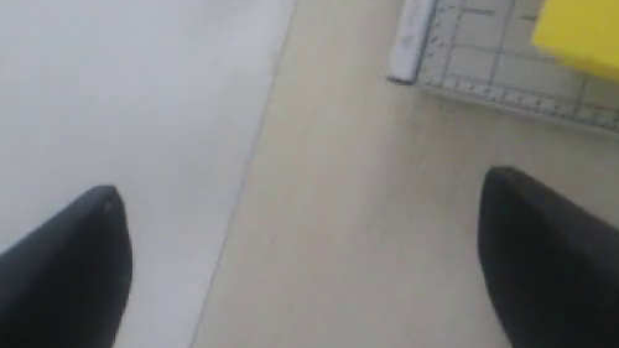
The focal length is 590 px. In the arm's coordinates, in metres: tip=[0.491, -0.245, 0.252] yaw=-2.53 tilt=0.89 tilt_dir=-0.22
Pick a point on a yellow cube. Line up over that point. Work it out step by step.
Yellow cube: pixel (617, 13)
Going straight down, the gripper lands at: (600, 258)
Gap right in the image ≈ 0.038 m
Gap up in the image ≈ 0.101 m
Image right, in the arm's axes = (cos(yaw), sin(yaw)) = (cos(-2.53), sin(-2.53)) = (-0.819, -0.574)
Image up, in the arm's axes = (-sin(yaw), cos(yaw)) = (0.574, -0.819)
Move = gap right × image right + gap up × image up = 0.038 × (-0.819, -0.574) + 0.101 × (0.574, -0.819) = (0.027, -0.105) m
New position = tip + move = (0.491, -0.245) + (0.027, -0.105) = (0.518, -0.350) m
Length of the move = √(0.027² + (-0.105)²) = 0.108 m
Lined up already (within 0.02 m)? 0.108 ≥ 0.02, so no
